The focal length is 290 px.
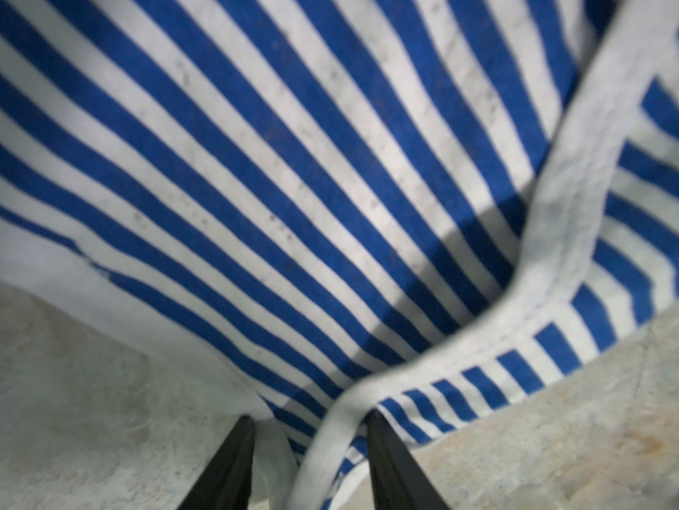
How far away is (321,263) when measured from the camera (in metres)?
0.07

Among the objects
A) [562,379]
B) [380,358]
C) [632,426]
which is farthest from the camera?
[632,426]

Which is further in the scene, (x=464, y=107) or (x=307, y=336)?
(x=307, y=336)

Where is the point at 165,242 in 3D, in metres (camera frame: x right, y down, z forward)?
(-0.040, -0.003, 0.062)

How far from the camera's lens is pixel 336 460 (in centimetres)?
8.9

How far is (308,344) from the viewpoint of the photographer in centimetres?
8.0

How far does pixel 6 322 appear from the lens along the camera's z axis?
0.206ft

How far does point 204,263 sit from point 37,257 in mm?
36

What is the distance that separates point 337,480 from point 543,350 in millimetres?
76

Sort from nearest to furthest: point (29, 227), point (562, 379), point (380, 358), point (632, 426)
point (29, 227)
point (380, 358)
point (562, 379)
point (632, 426)

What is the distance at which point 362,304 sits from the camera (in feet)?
0.25

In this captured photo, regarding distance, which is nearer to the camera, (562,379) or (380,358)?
(380,358)

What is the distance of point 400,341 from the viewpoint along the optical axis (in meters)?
0.08

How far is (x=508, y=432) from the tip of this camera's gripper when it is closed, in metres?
0.08

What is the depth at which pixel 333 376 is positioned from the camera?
0.280 feet

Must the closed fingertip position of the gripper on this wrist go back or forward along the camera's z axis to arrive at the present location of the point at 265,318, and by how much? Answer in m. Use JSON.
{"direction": "back", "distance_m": 0.018}

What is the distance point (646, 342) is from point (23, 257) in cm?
18.8

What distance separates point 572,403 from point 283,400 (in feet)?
0.38

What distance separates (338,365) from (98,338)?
66mm

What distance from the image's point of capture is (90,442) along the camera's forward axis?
8.5 cm

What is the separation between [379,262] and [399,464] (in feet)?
0.15

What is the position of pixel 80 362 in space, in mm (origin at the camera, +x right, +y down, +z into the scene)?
(-72, 28, 72)

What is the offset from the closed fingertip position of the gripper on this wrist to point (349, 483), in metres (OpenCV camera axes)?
(0.013, 0.025, 0.009)

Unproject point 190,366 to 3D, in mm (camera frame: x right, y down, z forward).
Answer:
(-42, 29, 75)

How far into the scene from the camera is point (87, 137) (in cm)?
5.1

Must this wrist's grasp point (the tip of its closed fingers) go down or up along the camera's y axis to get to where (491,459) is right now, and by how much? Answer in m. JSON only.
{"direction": "down", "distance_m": 0.030}

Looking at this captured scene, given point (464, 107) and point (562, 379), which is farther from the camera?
point (562, 379)
